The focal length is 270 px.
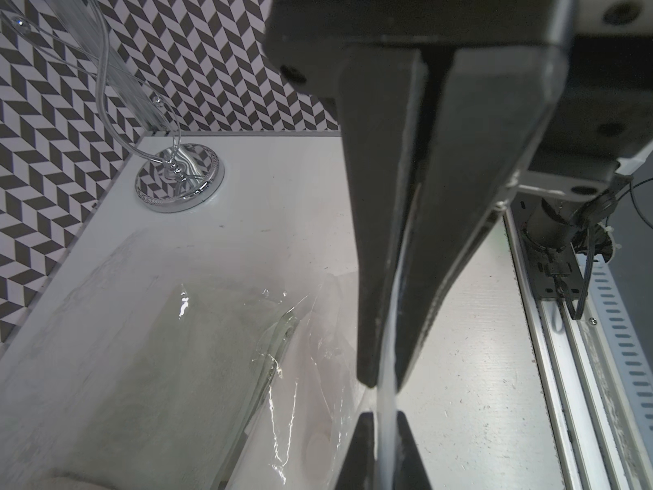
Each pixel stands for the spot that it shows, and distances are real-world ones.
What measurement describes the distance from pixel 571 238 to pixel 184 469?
51.1 centimetres

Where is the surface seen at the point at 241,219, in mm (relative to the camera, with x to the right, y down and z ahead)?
(-133, -37, 462)

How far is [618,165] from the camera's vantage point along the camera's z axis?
2.88 inches

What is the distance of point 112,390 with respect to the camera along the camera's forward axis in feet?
1.156

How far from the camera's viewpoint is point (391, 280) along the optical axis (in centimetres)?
7.3

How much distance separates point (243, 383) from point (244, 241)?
0.636 ft

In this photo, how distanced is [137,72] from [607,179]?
2.473 feet

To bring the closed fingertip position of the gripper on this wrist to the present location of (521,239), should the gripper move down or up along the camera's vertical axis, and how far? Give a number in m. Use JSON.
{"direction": "up", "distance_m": 0.060}

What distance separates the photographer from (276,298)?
0.380 meters

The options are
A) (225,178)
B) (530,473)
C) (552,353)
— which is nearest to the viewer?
(530,473)

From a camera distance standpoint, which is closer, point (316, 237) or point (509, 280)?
point (509, 280)

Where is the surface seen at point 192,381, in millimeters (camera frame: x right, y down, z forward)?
(-156, 151, 338)

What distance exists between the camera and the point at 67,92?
51.9 cm

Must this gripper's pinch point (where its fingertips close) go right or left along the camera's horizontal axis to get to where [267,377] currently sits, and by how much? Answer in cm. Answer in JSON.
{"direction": "left", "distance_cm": 7.8}

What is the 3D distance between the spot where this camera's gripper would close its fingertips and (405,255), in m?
0.057

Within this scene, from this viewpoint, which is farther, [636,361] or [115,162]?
[115,162]

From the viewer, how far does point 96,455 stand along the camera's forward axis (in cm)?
31.9

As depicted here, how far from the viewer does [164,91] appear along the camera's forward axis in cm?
62.1

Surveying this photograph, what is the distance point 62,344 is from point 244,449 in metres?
0.291

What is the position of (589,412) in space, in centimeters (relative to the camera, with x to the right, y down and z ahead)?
(28.5, 16.9, 25.9)

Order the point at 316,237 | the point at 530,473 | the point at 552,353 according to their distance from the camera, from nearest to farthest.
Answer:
the point at 530,473, the point at 552,353, the point at 316,237

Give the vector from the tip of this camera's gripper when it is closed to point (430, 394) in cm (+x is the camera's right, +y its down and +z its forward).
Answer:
(10.8, 10.6, 20.3)

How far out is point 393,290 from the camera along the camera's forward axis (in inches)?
2.95

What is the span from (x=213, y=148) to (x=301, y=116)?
0.188 m

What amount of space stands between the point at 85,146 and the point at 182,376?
0.447 metres

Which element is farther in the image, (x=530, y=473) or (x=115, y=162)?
(x=115, y=162)

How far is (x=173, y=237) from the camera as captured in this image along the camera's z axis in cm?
46.4
